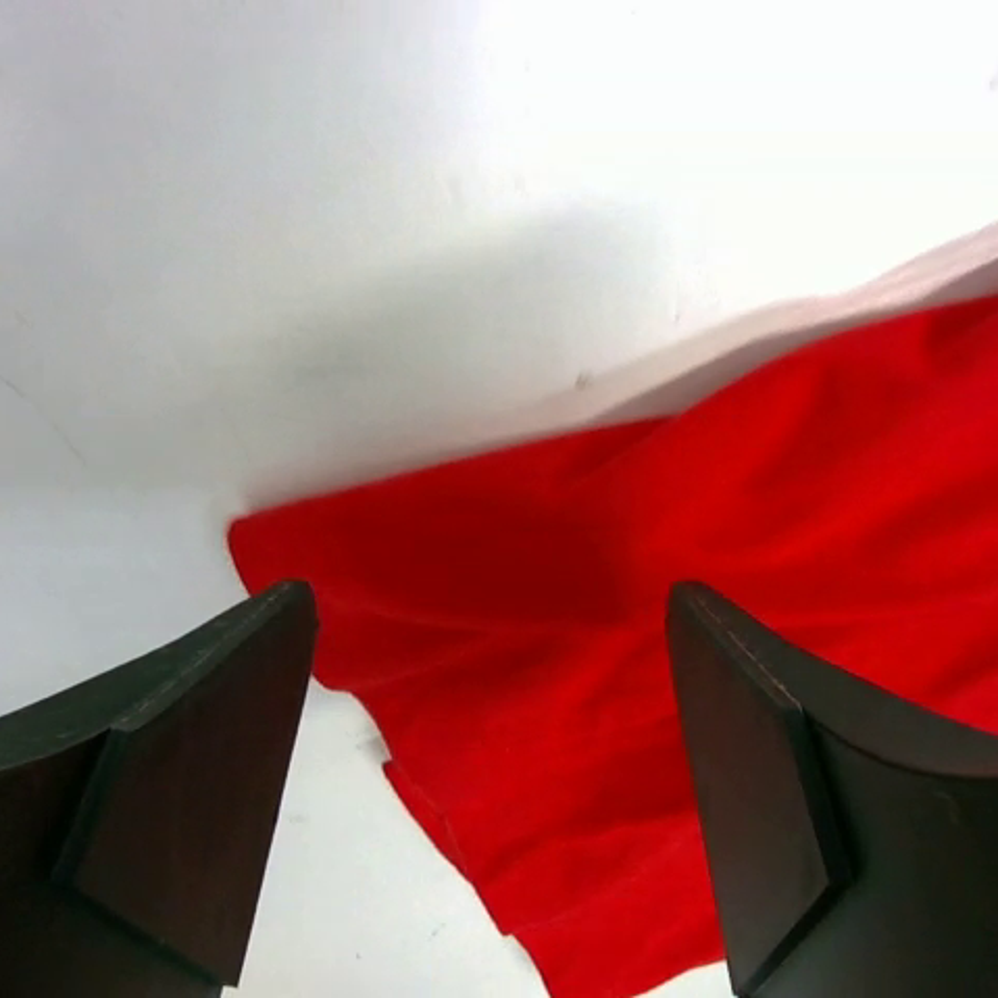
**Question:** Align with the red cloth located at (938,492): left or right?
**Answer:** right

